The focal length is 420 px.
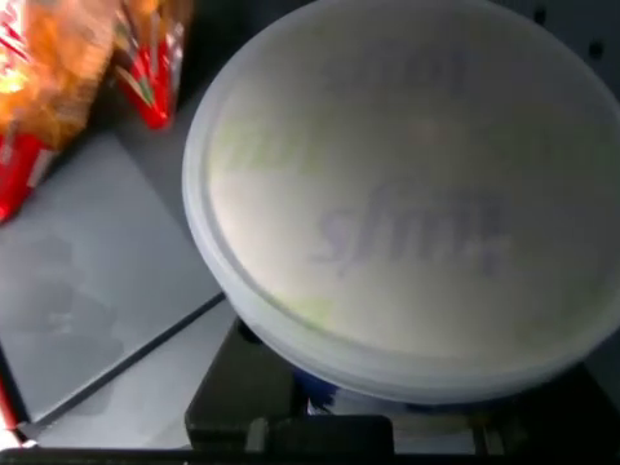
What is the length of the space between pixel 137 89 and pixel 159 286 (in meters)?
0.160

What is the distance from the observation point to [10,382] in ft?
0.893

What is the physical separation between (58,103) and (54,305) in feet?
0.464

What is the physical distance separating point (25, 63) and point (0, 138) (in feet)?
0.191

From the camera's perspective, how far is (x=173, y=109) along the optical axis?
13.85 inches

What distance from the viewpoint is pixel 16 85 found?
29.6 cm

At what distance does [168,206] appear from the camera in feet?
1.057

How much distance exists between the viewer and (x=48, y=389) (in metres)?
0.267

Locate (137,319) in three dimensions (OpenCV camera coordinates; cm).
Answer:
(-11.1, 5.6, 28.2)

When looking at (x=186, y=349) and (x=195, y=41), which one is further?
(x=195, y=41)

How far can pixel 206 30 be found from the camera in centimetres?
37.5

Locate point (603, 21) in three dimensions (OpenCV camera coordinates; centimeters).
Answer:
(9.9, -7.2, 13.6)

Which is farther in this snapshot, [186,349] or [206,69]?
[206,69]

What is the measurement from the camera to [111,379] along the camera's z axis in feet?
0.873

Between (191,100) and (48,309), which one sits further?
(191,100)

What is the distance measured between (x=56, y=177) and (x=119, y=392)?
0.597 ft

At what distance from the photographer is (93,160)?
0.350 metres

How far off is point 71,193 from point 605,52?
13.64 inches

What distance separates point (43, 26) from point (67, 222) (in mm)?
131

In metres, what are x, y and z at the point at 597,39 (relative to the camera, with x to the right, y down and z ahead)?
(0.101, -0.068, 0.141)

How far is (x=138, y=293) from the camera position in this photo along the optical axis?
0.291 m
